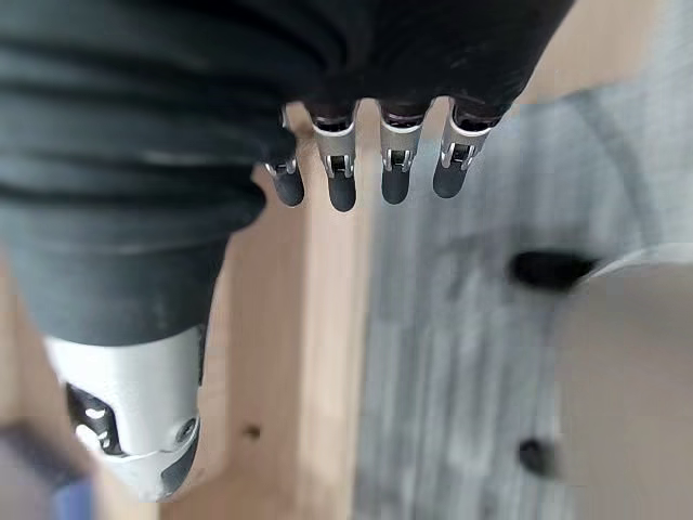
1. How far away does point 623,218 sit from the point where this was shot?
20.0in, roughly.
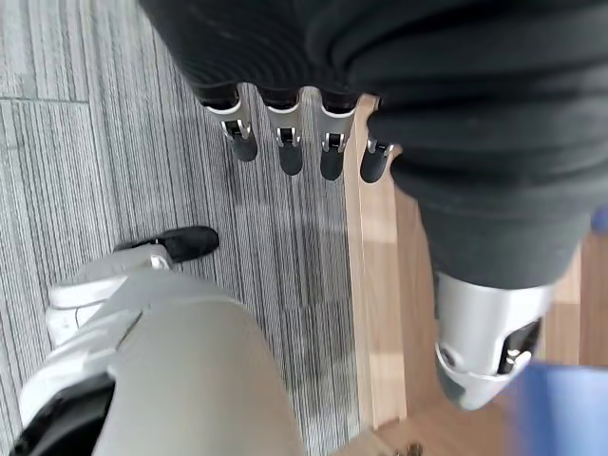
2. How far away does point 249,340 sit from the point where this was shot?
6.7in, roughly.
